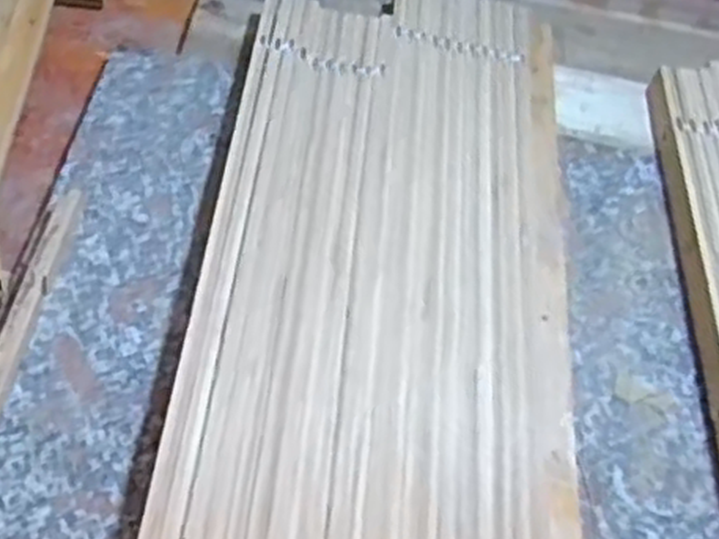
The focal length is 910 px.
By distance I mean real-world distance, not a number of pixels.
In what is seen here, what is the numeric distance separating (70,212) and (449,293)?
10.56 inches

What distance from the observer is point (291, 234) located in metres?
0.617

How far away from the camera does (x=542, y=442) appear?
1.903 ft

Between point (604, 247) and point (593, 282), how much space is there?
38 millimetres

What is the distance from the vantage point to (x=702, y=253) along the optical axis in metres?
0.692

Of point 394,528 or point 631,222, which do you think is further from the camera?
point 631,222

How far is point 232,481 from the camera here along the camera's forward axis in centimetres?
49.5

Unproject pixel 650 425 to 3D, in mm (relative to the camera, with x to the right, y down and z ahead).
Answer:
(190, 104, 628)

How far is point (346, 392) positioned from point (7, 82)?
36.2 centimetres

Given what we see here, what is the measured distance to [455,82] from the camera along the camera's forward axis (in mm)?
761

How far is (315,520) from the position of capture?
0.495m

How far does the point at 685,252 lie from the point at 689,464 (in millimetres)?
172

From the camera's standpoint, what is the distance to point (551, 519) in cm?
54.8

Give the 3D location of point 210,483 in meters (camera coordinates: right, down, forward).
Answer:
(-0.083, 0.118, 0.491)

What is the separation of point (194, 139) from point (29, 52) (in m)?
0.153

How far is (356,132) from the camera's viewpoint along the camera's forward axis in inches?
27.46

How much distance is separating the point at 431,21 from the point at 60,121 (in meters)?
0.332

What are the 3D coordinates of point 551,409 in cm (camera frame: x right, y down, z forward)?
(12.1, 9.0, 60.0)

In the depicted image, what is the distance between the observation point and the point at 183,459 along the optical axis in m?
0.498

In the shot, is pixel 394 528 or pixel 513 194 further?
pixel 513 194
